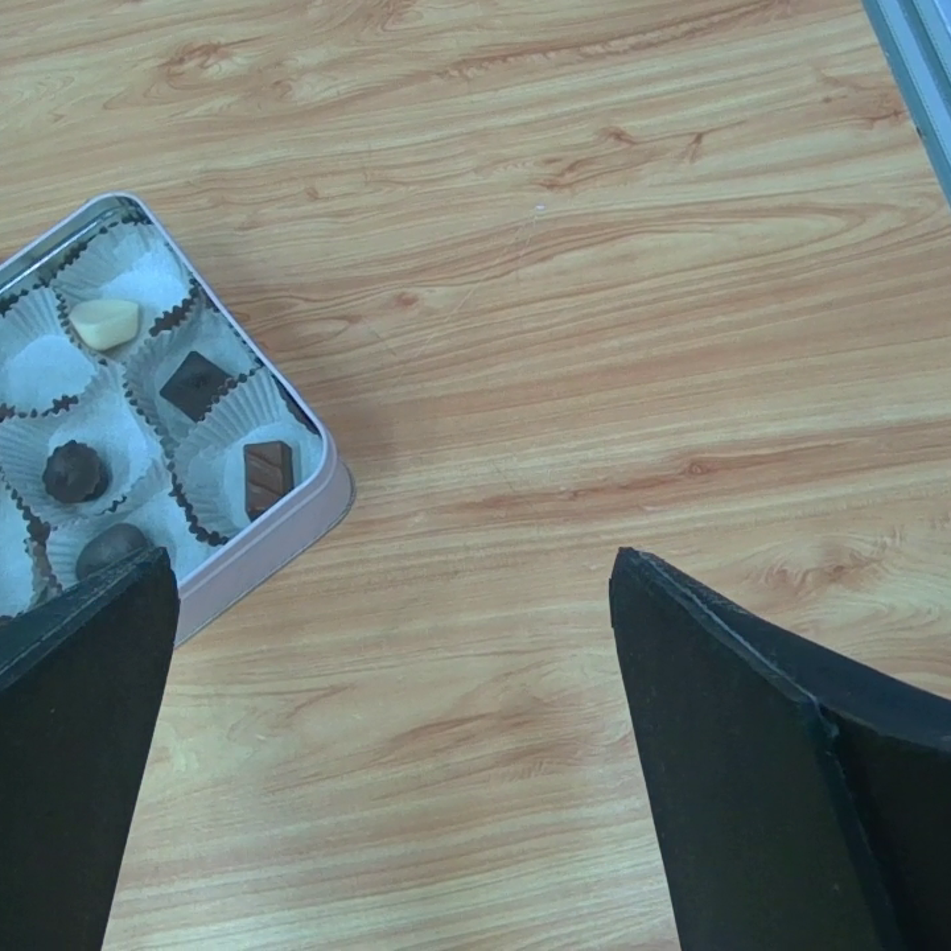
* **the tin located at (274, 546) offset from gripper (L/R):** 50 mm left.
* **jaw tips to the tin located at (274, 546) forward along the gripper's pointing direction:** 123 mm.
